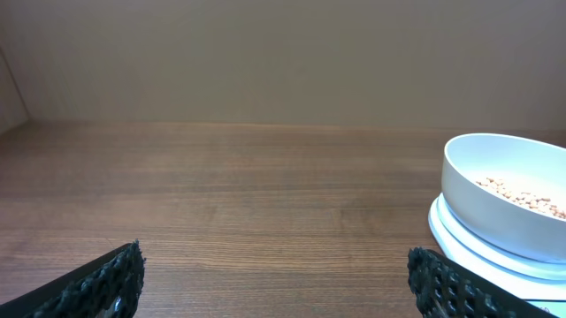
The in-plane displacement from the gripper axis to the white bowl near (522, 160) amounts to 290mm right and 80mm down.
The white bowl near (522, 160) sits 385mm from the gripper's fingertips.
